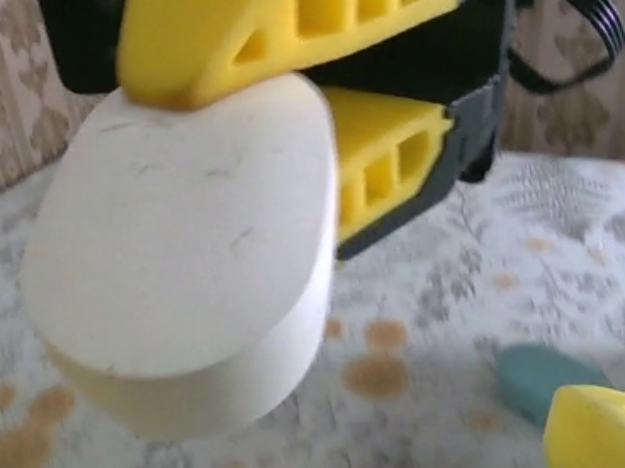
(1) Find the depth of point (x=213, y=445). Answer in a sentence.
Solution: The distance between the lens and point (x=213, y=445) is 14.9 inches.
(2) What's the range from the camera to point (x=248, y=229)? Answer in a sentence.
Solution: Point (x=248, y=229) appears at a camera distance of 3.2 inches.
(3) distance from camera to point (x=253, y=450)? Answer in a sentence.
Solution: The depth at point (x=253, y=450) is 14.8 inches.
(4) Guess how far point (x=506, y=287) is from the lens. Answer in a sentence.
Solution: The picture puts point (x=506, y=287) at a depth of 19.4 inches.
